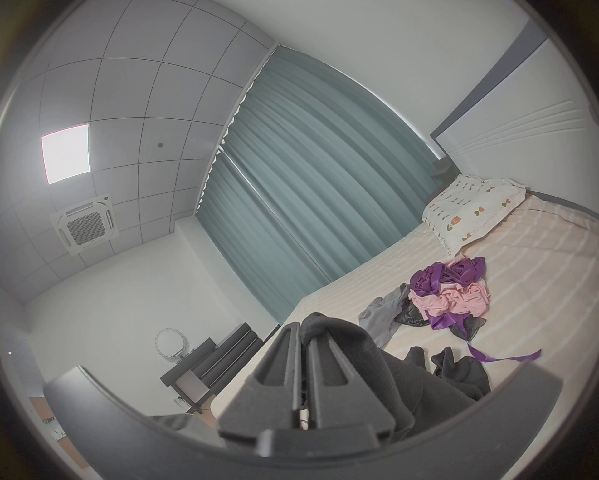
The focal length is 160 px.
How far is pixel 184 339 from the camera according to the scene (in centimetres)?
206.9

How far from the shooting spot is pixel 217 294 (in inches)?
107.64

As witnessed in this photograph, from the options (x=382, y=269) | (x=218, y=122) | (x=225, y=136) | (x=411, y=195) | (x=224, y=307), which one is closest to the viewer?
(x=382, y=269)

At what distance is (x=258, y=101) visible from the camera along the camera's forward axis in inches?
64.20

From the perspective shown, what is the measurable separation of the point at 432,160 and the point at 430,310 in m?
1.394

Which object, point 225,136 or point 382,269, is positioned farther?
point 225,136

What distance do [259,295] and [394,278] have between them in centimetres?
259.0

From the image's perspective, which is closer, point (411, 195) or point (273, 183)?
point (411, 195)

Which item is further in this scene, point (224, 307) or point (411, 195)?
point (224, 307)

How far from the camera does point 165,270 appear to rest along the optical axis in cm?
248.3

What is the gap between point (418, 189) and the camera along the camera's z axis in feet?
4.025

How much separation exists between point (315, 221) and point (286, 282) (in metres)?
1.084

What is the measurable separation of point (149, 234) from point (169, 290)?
1.141m

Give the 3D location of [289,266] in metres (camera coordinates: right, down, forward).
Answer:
(-0.134, 0.365, 2.264)

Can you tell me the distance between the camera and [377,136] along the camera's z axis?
124.3 centimetres

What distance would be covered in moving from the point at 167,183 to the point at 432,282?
305.9cm

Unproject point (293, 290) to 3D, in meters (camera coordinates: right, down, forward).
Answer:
(-0.083, 0.766, 2.407)

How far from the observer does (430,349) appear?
0.315m

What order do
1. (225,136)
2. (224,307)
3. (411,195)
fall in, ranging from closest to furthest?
1. (411,195)
2. (225,136)
3. (224,307)

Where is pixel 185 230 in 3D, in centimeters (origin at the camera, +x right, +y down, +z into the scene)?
(-225.7, -19.9, 280.9)

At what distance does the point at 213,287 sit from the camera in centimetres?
274.7

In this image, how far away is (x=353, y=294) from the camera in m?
1.017

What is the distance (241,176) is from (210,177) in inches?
32.97
